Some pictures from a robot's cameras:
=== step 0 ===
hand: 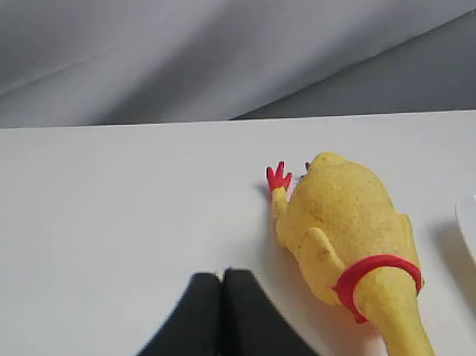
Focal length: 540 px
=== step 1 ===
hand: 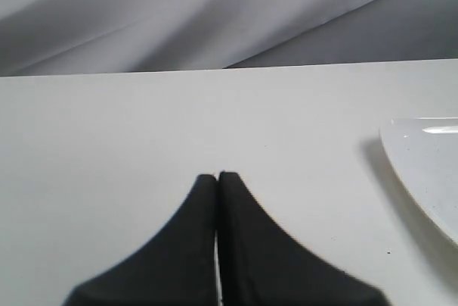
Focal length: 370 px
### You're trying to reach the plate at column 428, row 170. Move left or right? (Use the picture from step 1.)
To center on the plate at column 428, row 170, the arm must translate right.

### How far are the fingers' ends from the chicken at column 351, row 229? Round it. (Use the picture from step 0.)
Distance from the fingertips to the chicken at column 351, row 229: 9 inches.

